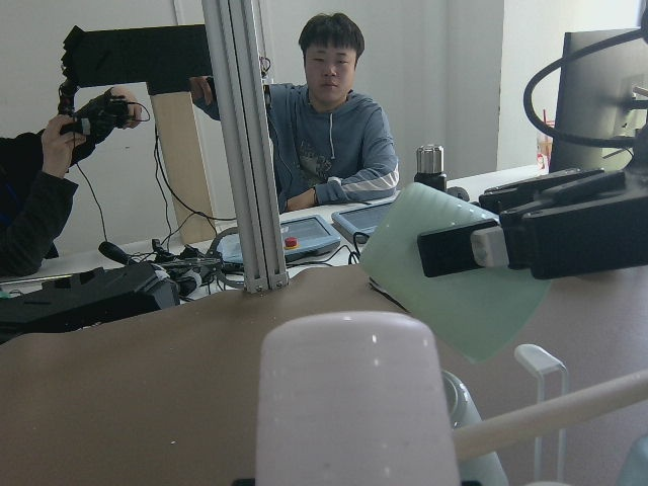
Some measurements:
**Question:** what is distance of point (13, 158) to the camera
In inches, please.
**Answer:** 50.4

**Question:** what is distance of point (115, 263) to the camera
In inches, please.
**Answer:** 46.5

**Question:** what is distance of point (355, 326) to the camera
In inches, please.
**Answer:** 4.7

